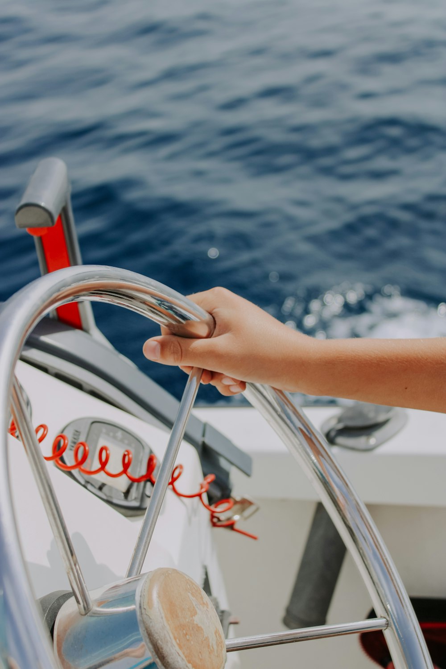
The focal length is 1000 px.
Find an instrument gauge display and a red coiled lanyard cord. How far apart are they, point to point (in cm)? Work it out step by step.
Instrument gauge display: at (116, 449), depth ≈ 100.5 cm
Red coiled lanyard cord: at (125, 471), depth ≈ 96.6 cm
Offset across the image ≈ 2.1 cm
Depth offset = 100.5 - 96.6 = 3.9 cm
Straight-line distance = √(offset across the image² + depth offset²) = √(2.1² + 3.9²) = 4.4 cm
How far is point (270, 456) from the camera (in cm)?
119.7
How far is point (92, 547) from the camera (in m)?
0.860
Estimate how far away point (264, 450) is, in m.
1.198
